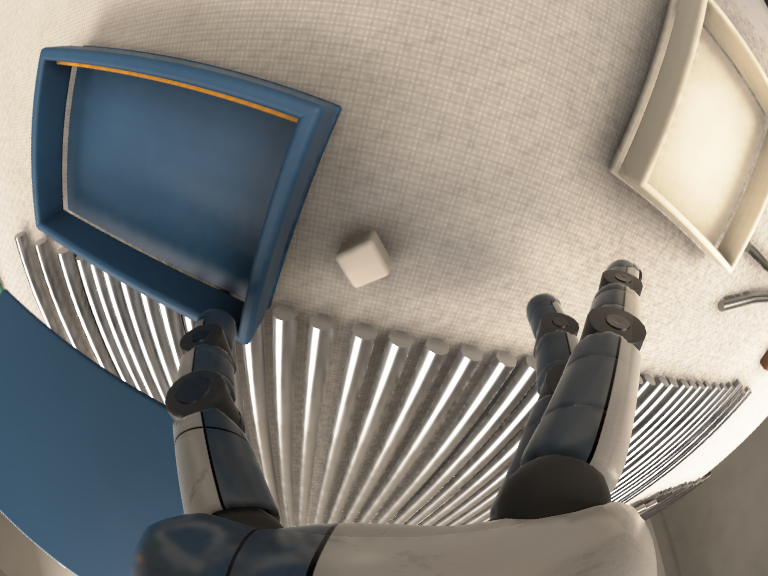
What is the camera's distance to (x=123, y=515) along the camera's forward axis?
0.092 m

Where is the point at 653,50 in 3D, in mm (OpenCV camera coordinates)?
(147, -130, 92)

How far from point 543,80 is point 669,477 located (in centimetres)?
80.3

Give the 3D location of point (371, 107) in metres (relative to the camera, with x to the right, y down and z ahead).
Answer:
(-0.006, -0.084, 0.132)

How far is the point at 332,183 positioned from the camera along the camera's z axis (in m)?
0.153

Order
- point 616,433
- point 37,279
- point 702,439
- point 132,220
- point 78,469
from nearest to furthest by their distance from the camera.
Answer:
1. point 616,433
2. point 78,469
3. point 132,220
4. point 37,279
5. point 702,439

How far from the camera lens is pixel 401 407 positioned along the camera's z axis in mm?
225

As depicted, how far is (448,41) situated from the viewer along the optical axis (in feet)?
0.368

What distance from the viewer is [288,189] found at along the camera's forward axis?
116mm

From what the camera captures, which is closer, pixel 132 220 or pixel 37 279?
pixel 132 220

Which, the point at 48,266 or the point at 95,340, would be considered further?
the point at 95,340

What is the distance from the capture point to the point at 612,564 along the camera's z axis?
0.018m

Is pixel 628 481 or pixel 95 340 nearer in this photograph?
pixel 95 340

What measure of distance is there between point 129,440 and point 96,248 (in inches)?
4.79

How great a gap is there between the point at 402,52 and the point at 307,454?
0.322 meters

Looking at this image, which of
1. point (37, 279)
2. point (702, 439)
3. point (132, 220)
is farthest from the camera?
point (702, 439)

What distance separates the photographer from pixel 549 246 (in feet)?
0.535

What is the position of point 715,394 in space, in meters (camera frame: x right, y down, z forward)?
(0.408, 0.131, 0.220)

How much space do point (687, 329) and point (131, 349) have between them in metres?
0.496

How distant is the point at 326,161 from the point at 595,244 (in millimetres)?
160

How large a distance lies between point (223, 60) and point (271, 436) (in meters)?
0.321

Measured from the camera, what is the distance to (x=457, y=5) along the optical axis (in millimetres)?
101

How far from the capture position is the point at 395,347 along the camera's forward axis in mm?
189
